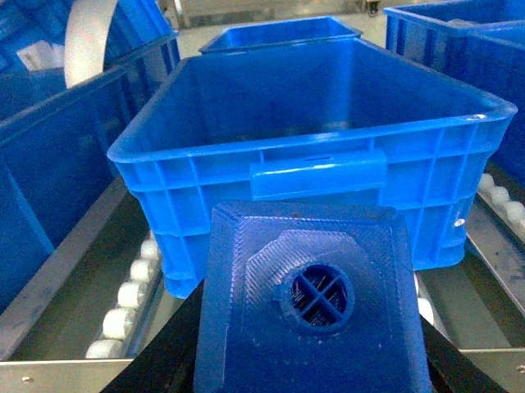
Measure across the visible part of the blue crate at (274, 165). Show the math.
Real span ≈ 29.6 cm
Edge pixels: (126, 183), (499, 140)
Apparent span = √((499 − 126)² + (183 − 140)²) = 375 px
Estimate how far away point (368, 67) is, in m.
0.530
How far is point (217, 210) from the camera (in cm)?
7.3
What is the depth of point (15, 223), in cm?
35.1
